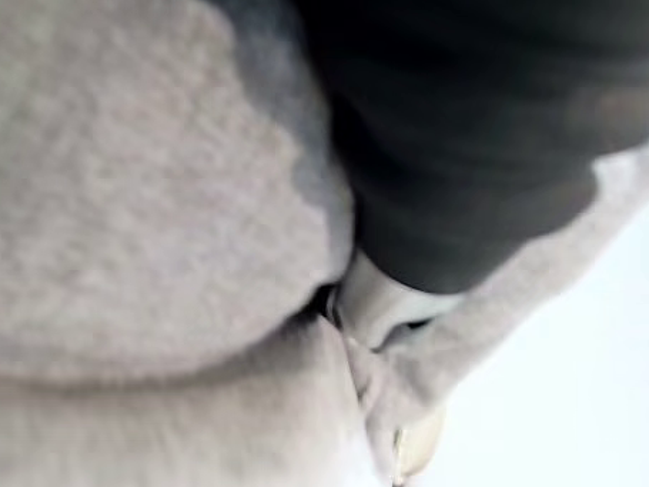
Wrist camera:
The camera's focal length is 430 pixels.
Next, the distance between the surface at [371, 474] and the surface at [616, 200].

0.071 m.

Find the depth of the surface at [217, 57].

0.058 m.

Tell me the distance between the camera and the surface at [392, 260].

0.075 m.

